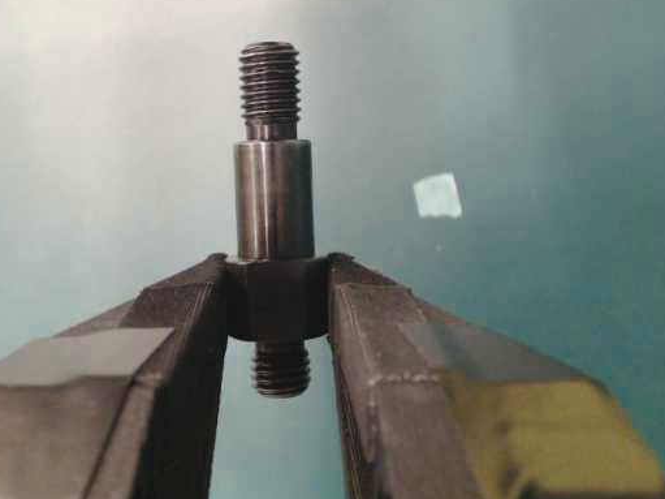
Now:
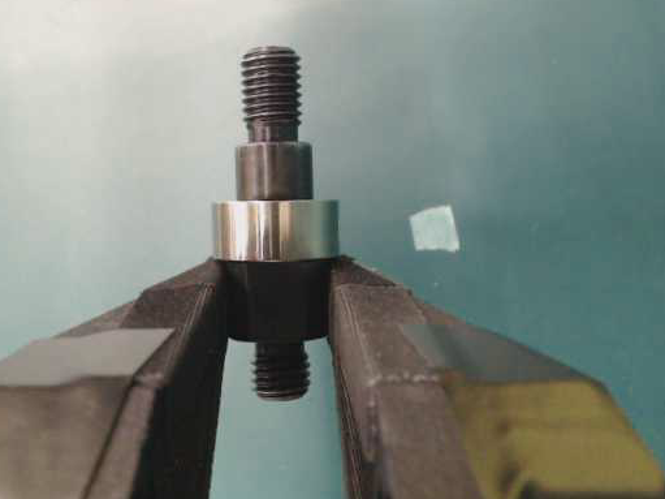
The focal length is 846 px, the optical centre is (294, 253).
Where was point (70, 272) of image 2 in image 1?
[83, 244]
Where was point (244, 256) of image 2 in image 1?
moved
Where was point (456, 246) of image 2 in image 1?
[458, 213]
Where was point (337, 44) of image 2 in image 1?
[341, 22]
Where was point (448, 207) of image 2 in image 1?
[450, 175]
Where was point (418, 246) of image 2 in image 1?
[421, 213]
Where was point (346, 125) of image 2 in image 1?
[351, 100]
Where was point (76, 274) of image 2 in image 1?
[88, 246]
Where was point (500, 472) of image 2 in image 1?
on the gripper
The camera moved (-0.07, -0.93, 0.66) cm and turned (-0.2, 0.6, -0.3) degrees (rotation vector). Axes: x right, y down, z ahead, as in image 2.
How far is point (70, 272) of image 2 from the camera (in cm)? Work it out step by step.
In image 1: (83, 244)
Lens distortion: small
Without the rotation = (83, 244) rotated by (0.2, -0.6, 0.3) degrees = (74, 240)
Shift in y = 240 − 272 = -32 px
Pixels from centre = 240 − 253 = -13 px
Depth = (focal length × move down − pixels from centre × move ahead) ÷ shift = (846 × (-0.93) − (-13) × 0.66) ÷ (-32) = (-786.78 − (-8.58)) ÷ (-32) = -778.2 ÷ (-32) = 24.3 cm
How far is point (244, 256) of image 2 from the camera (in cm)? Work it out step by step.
In image 1: it moved, so can't triangulate
Depth ≈ 13.8 cm
